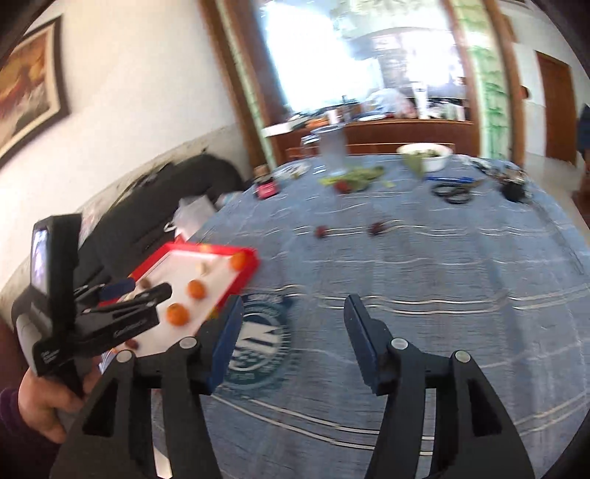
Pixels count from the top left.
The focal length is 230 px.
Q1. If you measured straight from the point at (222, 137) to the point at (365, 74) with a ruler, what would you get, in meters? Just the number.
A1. 1.173

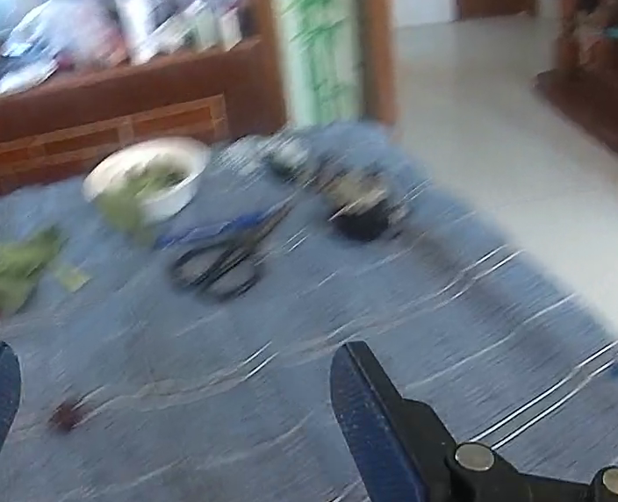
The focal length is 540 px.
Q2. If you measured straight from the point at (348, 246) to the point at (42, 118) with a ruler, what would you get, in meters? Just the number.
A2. 0.759

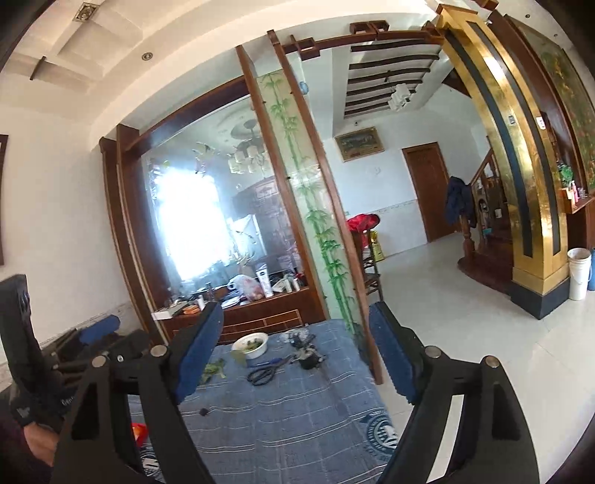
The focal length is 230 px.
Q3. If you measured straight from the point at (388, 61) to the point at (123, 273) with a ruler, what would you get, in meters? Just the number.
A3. 3.844

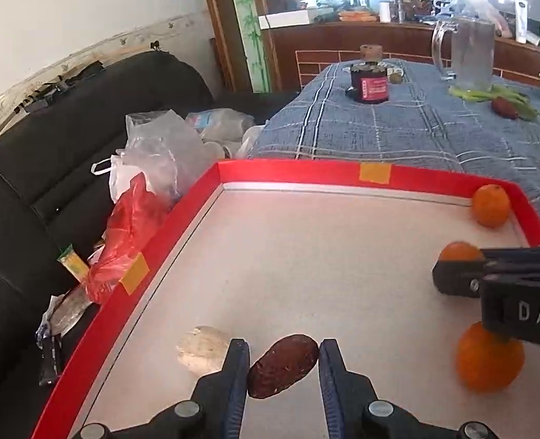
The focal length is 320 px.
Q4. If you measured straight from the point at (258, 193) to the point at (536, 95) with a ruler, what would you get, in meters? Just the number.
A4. 0.648

